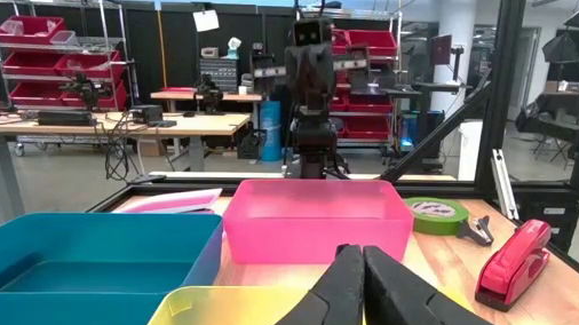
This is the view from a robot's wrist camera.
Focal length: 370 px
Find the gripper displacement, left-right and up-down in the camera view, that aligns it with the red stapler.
Right 19.6 cm, down 15.6 cm.

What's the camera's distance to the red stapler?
41.6 cm.

